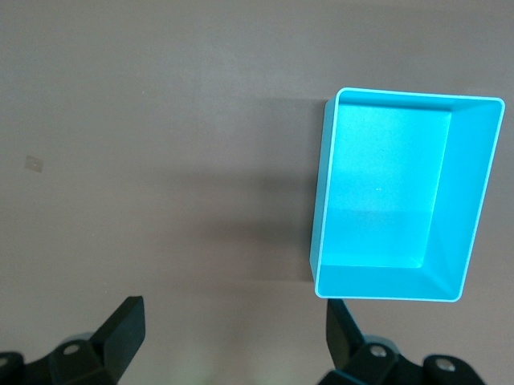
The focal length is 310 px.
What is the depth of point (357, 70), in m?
0.503
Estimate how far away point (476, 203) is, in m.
0.440
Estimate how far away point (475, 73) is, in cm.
50.8
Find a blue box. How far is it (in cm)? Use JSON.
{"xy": [405, 158], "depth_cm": 52.6}
